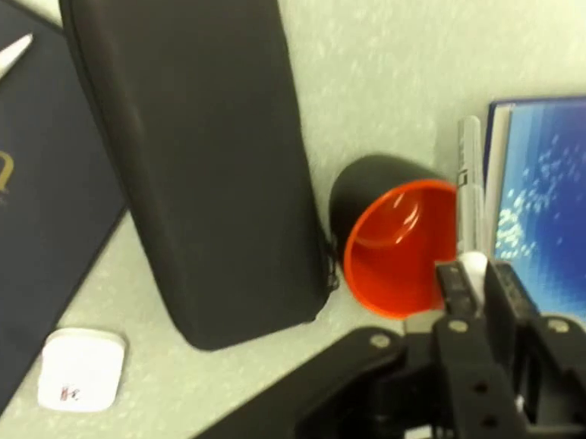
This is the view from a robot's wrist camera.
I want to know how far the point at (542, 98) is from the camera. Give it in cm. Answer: 37.3
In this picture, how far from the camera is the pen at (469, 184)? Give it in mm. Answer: 181
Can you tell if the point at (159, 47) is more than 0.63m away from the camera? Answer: no
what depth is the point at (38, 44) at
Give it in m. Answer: 0.314
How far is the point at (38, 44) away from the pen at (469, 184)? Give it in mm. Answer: 245
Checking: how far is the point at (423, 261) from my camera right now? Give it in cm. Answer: 36.7
